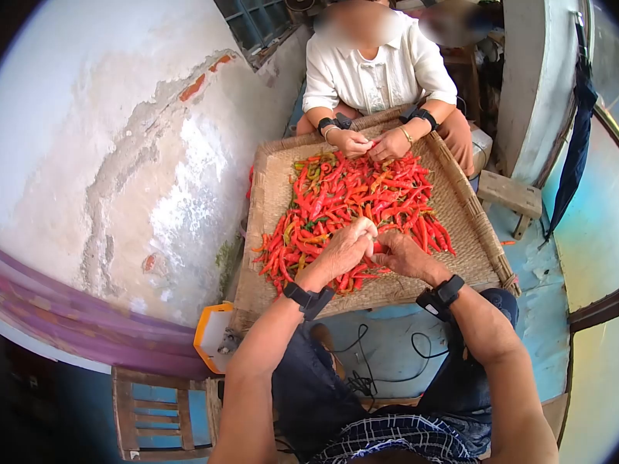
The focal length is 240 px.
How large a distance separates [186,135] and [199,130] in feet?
0.258

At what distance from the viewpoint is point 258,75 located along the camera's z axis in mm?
1152

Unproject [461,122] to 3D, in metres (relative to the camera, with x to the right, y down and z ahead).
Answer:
(0.461, -0.345, 0.566)

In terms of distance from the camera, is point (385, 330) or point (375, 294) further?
point (385, 330)

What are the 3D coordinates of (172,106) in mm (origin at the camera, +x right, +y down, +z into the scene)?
(-484, -437, 643)

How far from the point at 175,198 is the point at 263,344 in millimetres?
593

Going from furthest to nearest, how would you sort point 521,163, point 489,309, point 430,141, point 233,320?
1. point 521,163
2. point 430,141
3. point 233,320
4. point 489,309

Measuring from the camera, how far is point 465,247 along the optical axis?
0.470 m

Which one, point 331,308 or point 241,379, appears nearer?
point 241,379

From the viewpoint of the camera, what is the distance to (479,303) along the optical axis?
27.9 cm

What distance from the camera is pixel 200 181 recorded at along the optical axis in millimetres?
800

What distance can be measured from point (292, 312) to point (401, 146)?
483 millimetres

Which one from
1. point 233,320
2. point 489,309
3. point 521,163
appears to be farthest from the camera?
point 521,163

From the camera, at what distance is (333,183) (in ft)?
2.349

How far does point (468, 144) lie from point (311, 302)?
2.233 ft

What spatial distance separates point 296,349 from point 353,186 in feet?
1.539

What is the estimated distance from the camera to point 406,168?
620 mm

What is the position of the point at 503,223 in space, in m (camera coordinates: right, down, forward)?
(0.823, -0.041, 0.762)

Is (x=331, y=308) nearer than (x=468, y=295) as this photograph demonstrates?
No

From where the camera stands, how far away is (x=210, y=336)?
0.674 metres

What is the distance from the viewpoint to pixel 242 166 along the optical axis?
104.4 cm

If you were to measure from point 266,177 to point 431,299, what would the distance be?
604mm

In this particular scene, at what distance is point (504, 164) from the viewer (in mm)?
793
